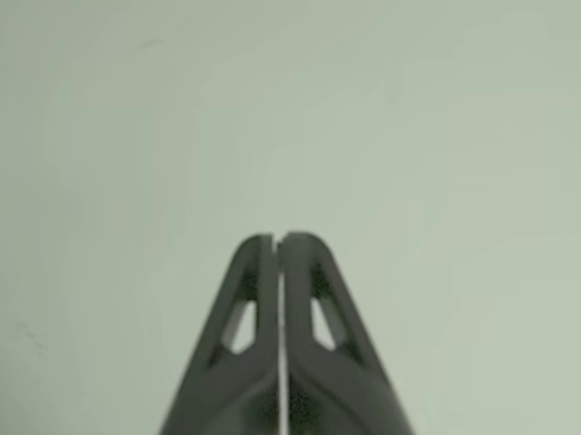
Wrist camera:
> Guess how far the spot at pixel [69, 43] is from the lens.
68.7 centimetres from the camera.
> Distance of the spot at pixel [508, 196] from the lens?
The depth is 77.2 centimetres.
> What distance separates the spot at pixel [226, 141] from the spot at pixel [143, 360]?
~30.8 centimetres
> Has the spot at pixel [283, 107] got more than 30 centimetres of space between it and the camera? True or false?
true
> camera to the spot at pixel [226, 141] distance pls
Around 73.9 centimetres.
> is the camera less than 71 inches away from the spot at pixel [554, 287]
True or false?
true
